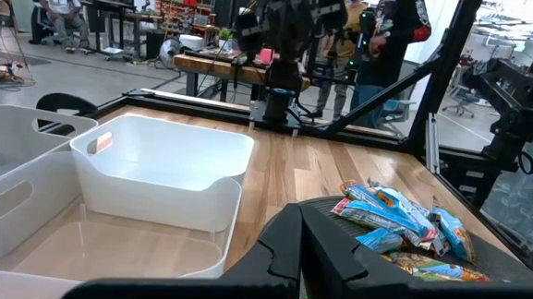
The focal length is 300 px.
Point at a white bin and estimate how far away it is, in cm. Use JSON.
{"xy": [162, 167], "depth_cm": 45.5}
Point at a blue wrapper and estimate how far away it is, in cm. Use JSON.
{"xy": [381, 241], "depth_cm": 37.2}
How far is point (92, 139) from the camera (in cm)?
36.0
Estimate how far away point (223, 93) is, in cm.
175.8
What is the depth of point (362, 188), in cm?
43.8
